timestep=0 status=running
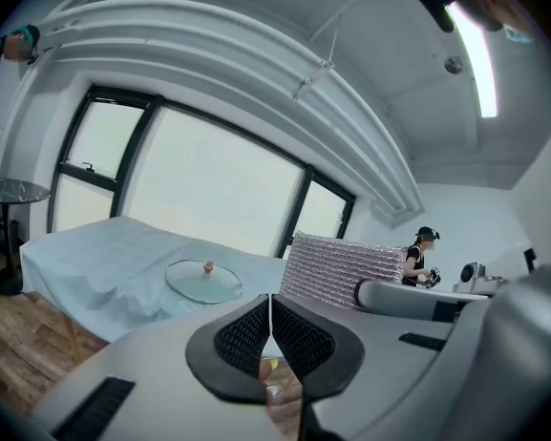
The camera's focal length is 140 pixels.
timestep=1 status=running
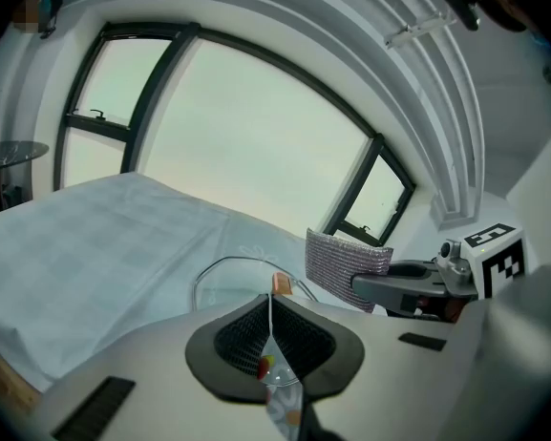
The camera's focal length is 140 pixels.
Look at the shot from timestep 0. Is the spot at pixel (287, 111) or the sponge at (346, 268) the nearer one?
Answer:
It looks like the sponge at (346, 268) is nearer.
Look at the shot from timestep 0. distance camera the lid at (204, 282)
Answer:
0.494 metres or so.
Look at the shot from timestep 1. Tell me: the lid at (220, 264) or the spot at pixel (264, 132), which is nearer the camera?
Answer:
The lid at (220, 264) is in front.
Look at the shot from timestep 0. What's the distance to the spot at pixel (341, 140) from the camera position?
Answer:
It's roughly 1.271 metres from the lens.
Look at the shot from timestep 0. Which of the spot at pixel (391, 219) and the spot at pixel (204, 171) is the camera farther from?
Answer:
the spot at pixel (391, 219)
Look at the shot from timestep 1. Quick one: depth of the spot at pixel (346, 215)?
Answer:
The camera is 1.238 metres from the spot at pixel (346, 215).
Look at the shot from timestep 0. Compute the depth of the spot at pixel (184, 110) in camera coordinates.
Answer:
Roughly 1.004 metres.
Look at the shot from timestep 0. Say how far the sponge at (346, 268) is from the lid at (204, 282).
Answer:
Roughly 0.537 metres.
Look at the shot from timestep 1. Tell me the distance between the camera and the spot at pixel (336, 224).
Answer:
I'd say 1.249 metres.
